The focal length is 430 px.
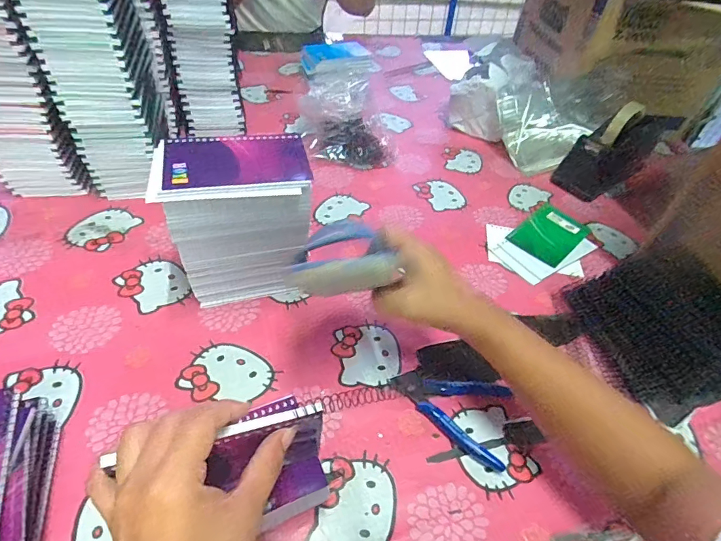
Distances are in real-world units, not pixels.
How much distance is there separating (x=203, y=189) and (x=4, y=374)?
0.869ft

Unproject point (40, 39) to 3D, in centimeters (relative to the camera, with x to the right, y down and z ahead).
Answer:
(-34.8, -25.1, 47.2)

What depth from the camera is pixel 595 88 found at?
80.8cm

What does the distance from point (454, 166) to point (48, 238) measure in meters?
0.62

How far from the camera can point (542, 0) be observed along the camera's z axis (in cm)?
88.9

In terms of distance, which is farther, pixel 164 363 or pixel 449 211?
pixel 449 211

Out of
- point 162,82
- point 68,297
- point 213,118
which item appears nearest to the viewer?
point 68,297

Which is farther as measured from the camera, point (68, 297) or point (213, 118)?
point (213, 118)

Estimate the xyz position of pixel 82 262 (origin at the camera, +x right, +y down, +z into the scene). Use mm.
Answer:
(-336, -10, 526)

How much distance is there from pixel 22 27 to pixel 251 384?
450 mm

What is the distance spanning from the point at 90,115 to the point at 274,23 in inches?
35.87

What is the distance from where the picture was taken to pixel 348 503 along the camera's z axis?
367 millimetres

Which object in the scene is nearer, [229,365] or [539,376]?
[539,376]

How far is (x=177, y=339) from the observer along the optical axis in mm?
463

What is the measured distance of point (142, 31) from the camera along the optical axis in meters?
0.60

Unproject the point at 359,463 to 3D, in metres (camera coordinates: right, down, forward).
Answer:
(-0.001, 0.174, 0.391)

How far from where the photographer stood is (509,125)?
778 millimetres

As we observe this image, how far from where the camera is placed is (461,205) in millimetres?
688

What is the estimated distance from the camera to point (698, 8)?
2.164 feet

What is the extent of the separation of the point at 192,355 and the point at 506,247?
1.412 ft

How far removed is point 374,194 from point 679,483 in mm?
504

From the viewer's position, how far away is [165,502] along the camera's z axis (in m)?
0.21

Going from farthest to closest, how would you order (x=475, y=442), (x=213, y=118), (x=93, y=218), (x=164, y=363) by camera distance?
(x=213, y=118) > (x=93, y=218) > (x=164, y=363) > (x=475, y=442)
